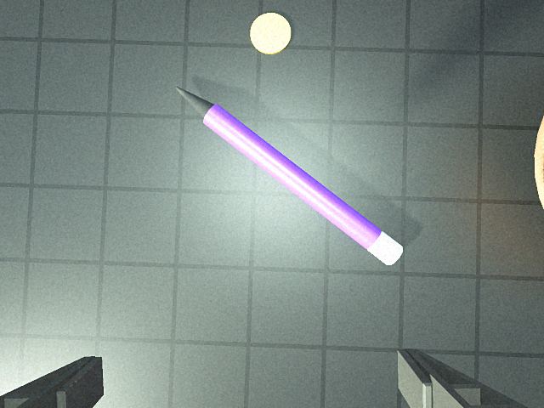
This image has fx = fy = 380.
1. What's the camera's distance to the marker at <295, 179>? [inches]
7.6 in
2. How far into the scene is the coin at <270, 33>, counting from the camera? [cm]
20.6 cm
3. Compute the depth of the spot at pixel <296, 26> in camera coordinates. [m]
0.208 m
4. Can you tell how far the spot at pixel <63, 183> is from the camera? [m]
0.206 m
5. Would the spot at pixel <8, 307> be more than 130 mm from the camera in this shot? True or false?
True
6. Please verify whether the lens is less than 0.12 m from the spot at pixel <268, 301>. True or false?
False
